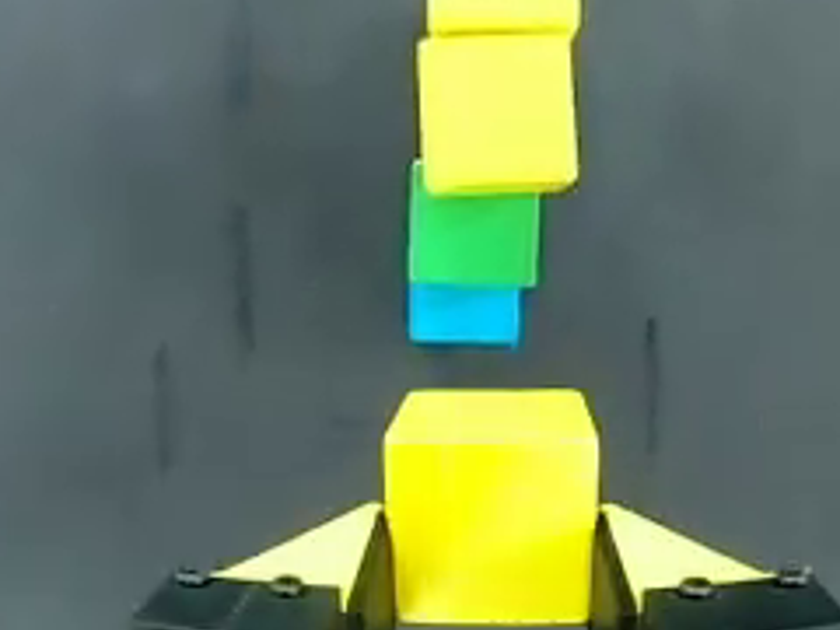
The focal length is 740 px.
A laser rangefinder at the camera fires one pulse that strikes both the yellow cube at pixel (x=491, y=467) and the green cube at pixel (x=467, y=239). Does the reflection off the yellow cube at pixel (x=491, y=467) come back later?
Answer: no
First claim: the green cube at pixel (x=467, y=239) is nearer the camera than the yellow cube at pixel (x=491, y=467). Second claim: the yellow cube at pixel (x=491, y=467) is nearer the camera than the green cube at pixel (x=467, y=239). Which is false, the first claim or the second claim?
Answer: the first claim
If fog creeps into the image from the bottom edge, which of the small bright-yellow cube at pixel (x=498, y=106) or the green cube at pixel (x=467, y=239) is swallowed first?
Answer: the green cube
